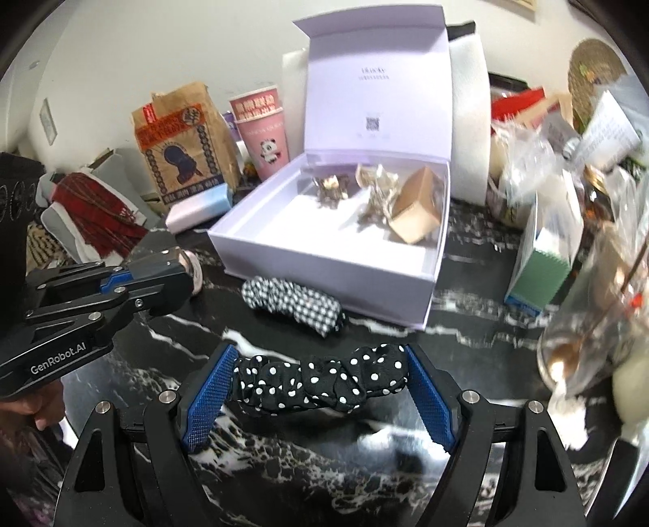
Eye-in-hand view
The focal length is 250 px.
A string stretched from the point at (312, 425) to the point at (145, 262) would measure 16.2 cm.
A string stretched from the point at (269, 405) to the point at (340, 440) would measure 8.4 cm.
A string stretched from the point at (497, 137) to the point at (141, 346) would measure 46.2 cm.
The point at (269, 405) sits 9.6 cm from the camera.
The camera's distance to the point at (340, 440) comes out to 14.6 cm.
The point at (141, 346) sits 22.6 cm from the camera.
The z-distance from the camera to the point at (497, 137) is 18.8 cm.
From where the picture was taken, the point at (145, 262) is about 13.8 cm away.
